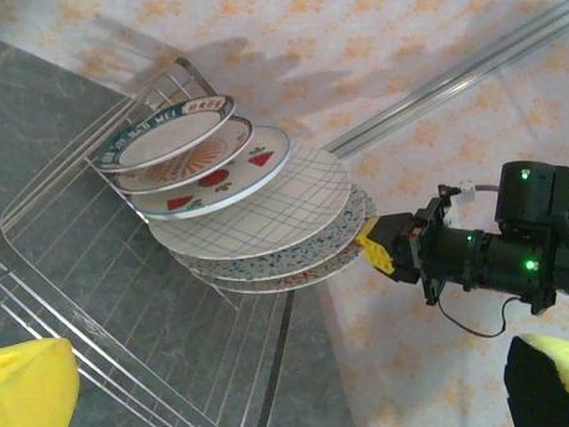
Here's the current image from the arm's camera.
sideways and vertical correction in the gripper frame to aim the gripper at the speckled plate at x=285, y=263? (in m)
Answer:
left 0.005 m, down 0.231 m
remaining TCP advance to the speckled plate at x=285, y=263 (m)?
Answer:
0.357 m
